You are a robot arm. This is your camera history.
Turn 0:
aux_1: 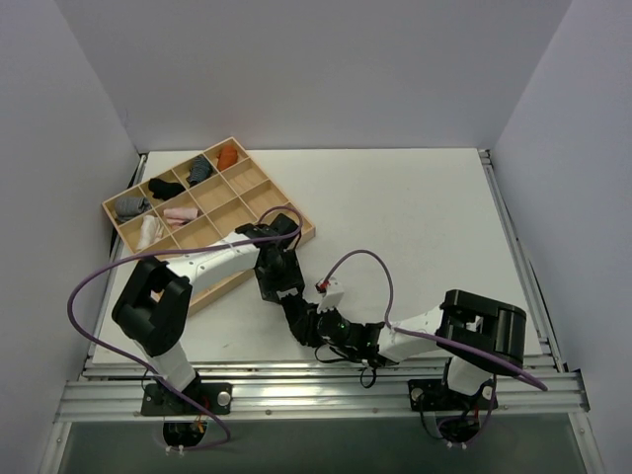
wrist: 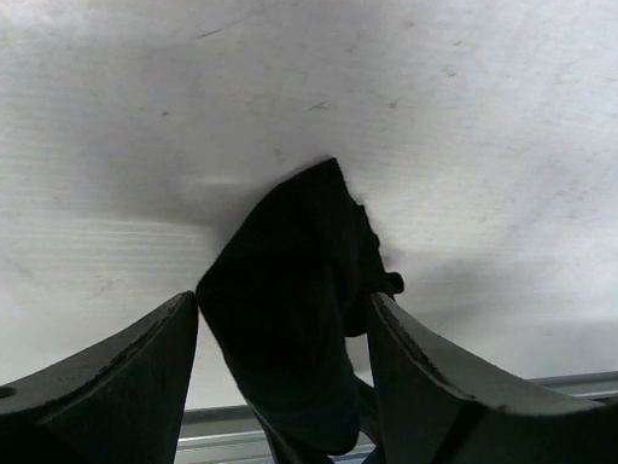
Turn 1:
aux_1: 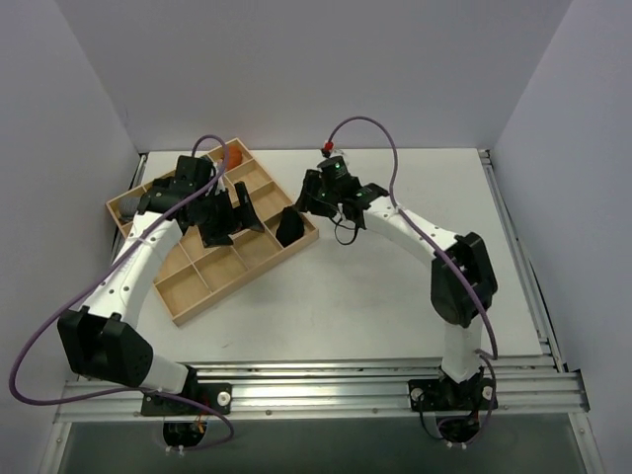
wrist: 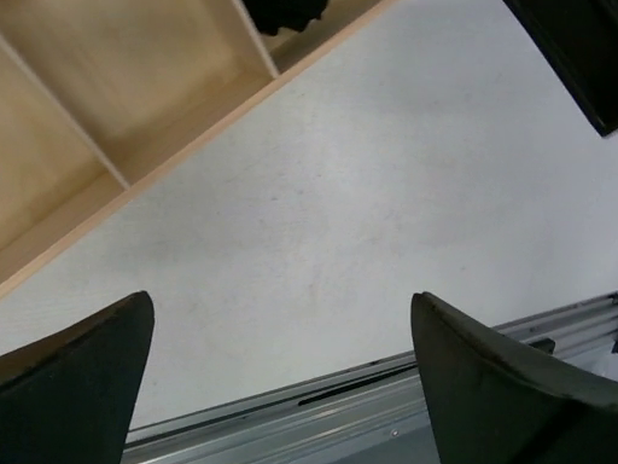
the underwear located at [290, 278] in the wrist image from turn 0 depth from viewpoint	15.2 centimetres
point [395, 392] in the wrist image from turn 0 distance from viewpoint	10.5 centimetres
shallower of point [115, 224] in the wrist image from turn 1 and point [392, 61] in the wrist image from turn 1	point [115, 224] in the wrist image from turn 1
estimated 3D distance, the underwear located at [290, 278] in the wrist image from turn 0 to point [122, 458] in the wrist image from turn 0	7.7 centimetres
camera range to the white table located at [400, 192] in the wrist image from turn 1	43.4 centimetres
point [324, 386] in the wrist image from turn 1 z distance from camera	48.2 centimetres
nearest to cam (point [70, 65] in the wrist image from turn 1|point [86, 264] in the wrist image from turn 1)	point [70, 65] in the wrist image from turn 1
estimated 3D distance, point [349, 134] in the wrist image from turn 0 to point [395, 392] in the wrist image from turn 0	8.5 centimetres
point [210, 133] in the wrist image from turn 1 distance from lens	27.5 centimetres
